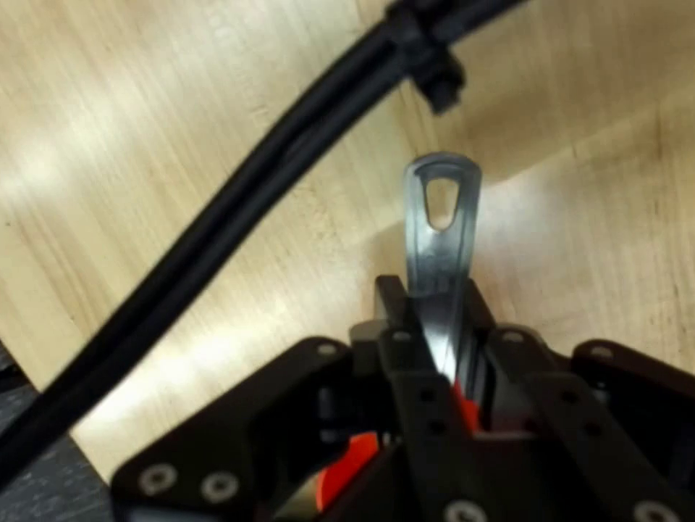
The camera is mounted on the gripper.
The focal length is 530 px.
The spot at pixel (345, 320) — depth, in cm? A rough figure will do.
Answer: It's 24 cm away.
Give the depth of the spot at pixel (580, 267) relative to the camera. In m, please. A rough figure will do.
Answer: It's about 0.21 m away.
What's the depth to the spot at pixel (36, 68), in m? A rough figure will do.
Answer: 0.21 m from the camera.
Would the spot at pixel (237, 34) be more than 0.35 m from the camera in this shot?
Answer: No.
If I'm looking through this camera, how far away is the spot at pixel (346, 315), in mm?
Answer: Somewhere near 240 mm.
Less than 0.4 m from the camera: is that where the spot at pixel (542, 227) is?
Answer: Yes.
